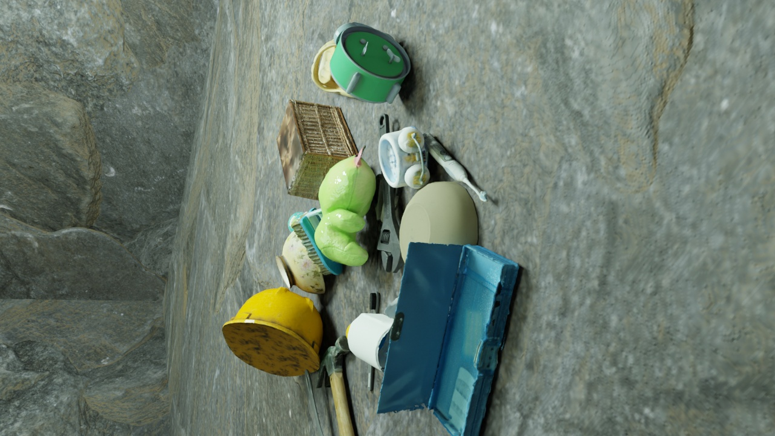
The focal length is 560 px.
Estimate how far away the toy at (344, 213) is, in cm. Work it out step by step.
Opposite edges: (362, 147), (350, 266)
Physical size across the line of sight ≈ 20.4 cm
Apparent size = √((362 − 350)² + (266 − 147)²) = 120 px
Distance from the camera = focal length × physical size / apparent size = 560 × 20.4 / 120 = 95.2 cm
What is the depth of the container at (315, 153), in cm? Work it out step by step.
Opposite edges: (316, 103), (316, 200)
Physical size across the line of sight ≈ 19.2 cm
Apparent size = 200 − 103 = 97 px
Distance from the camera = focal length × physical size / apparent size = 560 × 19.2 / 97 = 110.8 cm
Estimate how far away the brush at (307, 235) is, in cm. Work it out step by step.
Opposite edges: (301, 212), (327, 275)
Physical size across the line of sight ≈ 12.9 cm
Apparent size = √((327 − 301)² + (275 − 212)²) = 68 px
Distance from the camera = focal length × physical size / apparent size = 560 × 12.9 / 68 = 106.2 cm
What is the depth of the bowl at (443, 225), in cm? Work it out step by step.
Opposite edges: (400, 221), (478, 221)
Physical size across the line of sight ≈ 10.7 cm
Apparent size = 478 − 400 = 78 px
Distance from the camera = focal length × physical size / apparent size = 560 × 10.7 / 78 = 76.8 cm
